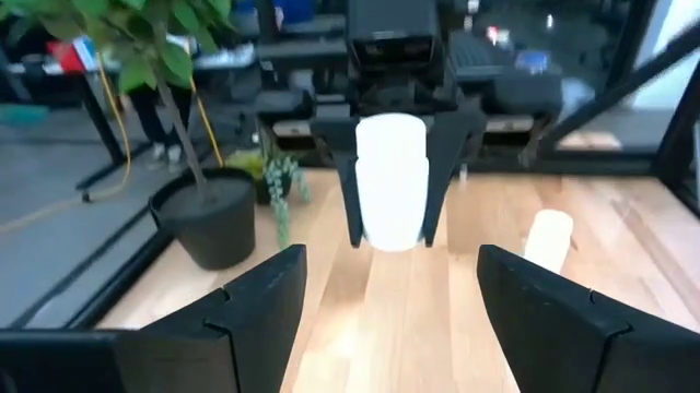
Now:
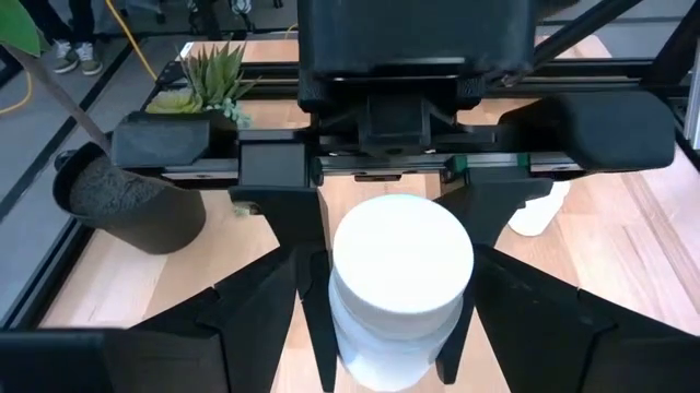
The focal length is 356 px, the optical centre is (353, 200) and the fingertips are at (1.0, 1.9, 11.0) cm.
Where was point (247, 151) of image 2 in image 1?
[320, 107]
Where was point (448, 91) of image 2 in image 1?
[424, 71]
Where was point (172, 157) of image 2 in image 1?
[282, 107]
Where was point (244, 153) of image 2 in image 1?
[318, 109]
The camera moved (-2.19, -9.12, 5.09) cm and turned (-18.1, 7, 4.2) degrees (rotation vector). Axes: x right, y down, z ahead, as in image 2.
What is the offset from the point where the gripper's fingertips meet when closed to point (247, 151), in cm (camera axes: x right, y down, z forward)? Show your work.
In image 1: (320, 107)
Lens distortion: small
With the camera's turn undone = (320, 107) rotated by (18.1, -7, -4.2) degrees = (254, -28)
Shift in y = -28 − 151 = -179 px
Pixels from centre = -28 − 200 = -228 px
Depth = (focal length × move down − pixels from centre × move ahead) ÷ shift = (356 × (-9.12) − (-228) × 5.09) ÷ (-179) = (-3246.72 − (-1160.52)) ÷ (-179) = -2086.2 ÷ (-179) = 11.7 cm
Right of the camera = (x − centre x) × depth ÷ focal length = (247 − 353) × 11.7 ÷ 356 = -3.5 cm
Down from the camera = (y − centre y) × depth ÷ focal length = (151 − 200) × 11.7 ÷ 356 = -1.6 cm
From the fingertips = (right, down, depth) − fingertips = (-3.5, -1.6, 11.7) − (1.0, 1.9, 11.0) = (-4.5, -3.5, 0.7) cm
Would closing now pinch that exact spot? no
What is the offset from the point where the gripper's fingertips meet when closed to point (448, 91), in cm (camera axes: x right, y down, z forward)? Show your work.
In image 1: (424, 71)
Lens distortion: small
With the camera's turn undone = (424, 71) rotated by (18.1, -7, -4.2) degrees = (373, -79)
Shift in y = -79 − 91 = -170 px
Pixels from centre = -79 − 200 = -279 px
Depth = (focal length × move down − pixels from centre × move ahead) ÷ shift = (356 × (-9.12) − (-279) × 5.09) ÷ (-170) = (-3246.72 − (-1420.11)) ÷ (-170) = -1826.61 ÷ (-170) = 10.7 cm
Right of the camera = (x − centre x) × depth ÷ focal length = (448 − 353) × 10.7 ÷ 356 = 2.9 cm
Down from the camera = (y − centre y) × depth ÷ focal length = (91 − 200) × 10.7 ÷ 356 = -3.3 cm
From the fingertips = (right, down, depth) − fingertips = (2.9, -3.3, 10.7) − (1.0, 1.9, 11.0) = (1.9, -5.2, -0.3) cm
Would closing now pinch that exact spot? no
